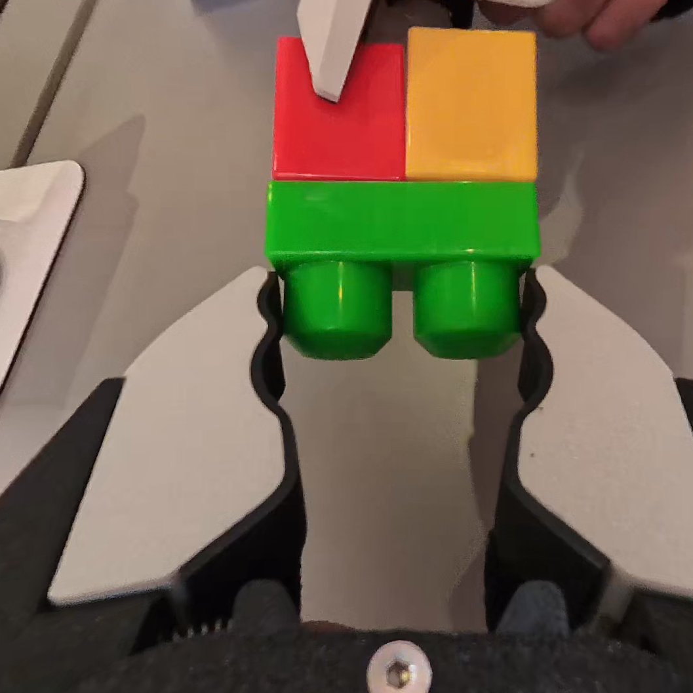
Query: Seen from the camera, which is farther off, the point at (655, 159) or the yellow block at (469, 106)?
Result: the point at (655, 159)
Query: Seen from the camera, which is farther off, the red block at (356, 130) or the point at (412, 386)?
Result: the point at (412, 386)
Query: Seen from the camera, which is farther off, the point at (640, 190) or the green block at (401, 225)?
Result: the point at (640, 190)
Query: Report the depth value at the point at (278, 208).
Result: 4.7in
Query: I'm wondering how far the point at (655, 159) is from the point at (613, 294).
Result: 2.3in
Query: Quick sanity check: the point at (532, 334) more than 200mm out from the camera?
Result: nope
